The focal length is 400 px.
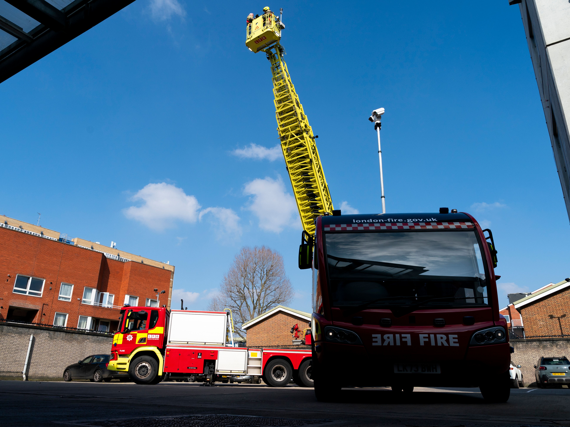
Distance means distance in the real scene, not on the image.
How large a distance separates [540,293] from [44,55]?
31447 millimetres

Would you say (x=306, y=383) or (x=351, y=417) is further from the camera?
(x=306, y=383)

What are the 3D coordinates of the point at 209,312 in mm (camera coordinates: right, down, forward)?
(-2890, 3810, 15404)

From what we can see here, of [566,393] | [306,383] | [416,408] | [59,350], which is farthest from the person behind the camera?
[59,350]

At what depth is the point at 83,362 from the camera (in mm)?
19874

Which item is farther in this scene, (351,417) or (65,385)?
(65,385)

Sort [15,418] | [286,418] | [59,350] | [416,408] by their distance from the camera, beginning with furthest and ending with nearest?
[59,350], [416,408], [286,418], [15,418]

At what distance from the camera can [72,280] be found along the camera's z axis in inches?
1284

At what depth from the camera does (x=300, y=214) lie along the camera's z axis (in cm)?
2002

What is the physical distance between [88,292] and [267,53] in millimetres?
24854

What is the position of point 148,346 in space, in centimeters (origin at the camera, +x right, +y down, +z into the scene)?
(-499, 485, 1457)

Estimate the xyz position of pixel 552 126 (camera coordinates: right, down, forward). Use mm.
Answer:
(10003, -3260, 15090)

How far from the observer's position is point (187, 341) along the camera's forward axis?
14889 mm

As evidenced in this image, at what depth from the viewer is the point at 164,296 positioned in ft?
136

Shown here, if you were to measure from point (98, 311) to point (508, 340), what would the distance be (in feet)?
115

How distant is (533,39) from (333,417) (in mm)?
17446

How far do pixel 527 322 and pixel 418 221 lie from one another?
88.8 ft

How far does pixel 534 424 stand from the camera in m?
3.24

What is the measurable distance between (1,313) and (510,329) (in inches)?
1516

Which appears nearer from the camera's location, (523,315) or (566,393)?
(566,393)

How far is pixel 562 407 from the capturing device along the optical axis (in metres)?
5.23

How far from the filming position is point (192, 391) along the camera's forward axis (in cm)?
861

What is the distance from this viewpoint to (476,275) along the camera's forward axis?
18.5 ft
